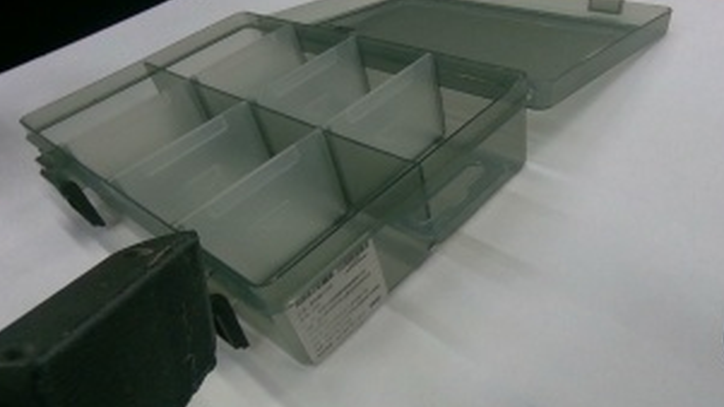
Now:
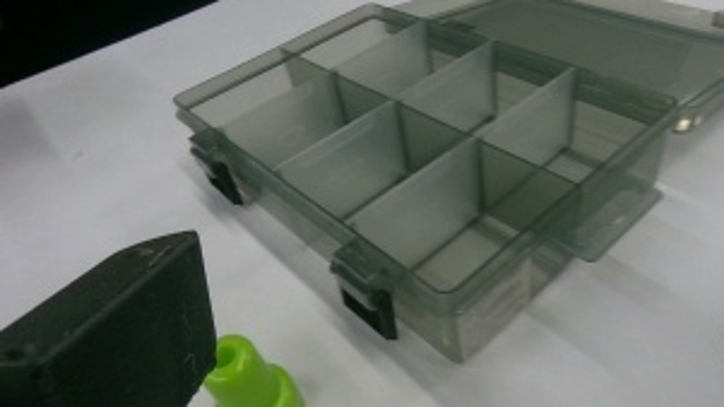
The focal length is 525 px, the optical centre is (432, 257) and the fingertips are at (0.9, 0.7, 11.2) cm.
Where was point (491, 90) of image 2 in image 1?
[363, 87]
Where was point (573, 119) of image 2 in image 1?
[441, 107]
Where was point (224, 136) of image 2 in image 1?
[68, 153]
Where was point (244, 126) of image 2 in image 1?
[89, 141]
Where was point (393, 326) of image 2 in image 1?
[240, 333]
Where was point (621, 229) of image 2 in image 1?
[475, 206]
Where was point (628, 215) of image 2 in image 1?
[481, 191]
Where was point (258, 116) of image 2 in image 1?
[106, 131]
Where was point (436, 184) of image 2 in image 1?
[283, 180]
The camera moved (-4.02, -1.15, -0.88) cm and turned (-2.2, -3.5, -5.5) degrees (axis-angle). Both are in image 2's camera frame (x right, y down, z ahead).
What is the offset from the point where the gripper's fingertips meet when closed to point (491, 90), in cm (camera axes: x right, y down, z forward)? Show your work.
Same point in image 1: (363, 87)
Lens distortion: small
With the camera's turn undone = (363, 87) rotated by (2.2, 3.5, 5.5) degrees = (412, 61)
Disparity in x = 412 - 491 = -79 px
Pixels from centre = 412 - 432 = -20 px
Depth = (focal length × move right - pixels from centre × move ahead) / disparity = (525 × (-4.02) - (-20) × (-0.88)) / (-79) = (-2110.5 - 17.6) / (-79) = -2128.1 / (-79) = 26.9 cm
Right of the camera = (x - centre x) × depth / focal length = (491 - 432) × 26.9 / 525 = 3.0 cm
Down from the camera = (y - centre y) × depth / focal length = (90 - 257) × 26.9 / 525 = -8.6 cm
Offset = (right, down, depth) - fingertips = (3.0, -8.6, 26.9) - (0.9, 0.7, 11.2) = (2.1, -9.3, 15.7) cm
If I closed now, would that point be between the fingertips? no
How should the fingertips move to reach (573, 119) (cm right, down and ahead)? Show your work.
Same point in image 1: (441, 107)
Lens distortion: small
With the camera's turn undone = (441, 107) rotated by (2.2, 3.5, 5.5) degrees = (489, 87)
Disparity in x = 489 - 573 = -84 px
Pixels from centre = 489 - 432 = 57 px
Depth = (focal length × move right - pixels from centre × move ahead) / disparity = (525 × (-4.02) - 57 × (-0.88)) / (-84) = (-2110.5 - (-50.16)) / (-84) = -2060.34 / (-84) = 24.5 cm
Right of the camera = (x - centre x) × depth / focal length = (573 - 432) × 24.5 / 525 = 6.6 cm
Down from the camera = (y - centre y) × depth / focal length = (119 - 257) × 24.5 / 525 = -6.4 cm
Offset = (right, down, depth) - fingertips = (6.6, -6.4, 24.5) - (0.9, 0.7, 11.2) = (5.7, -7.1, 13.3) cm
If I closed now, would that point be between the fingertips? no
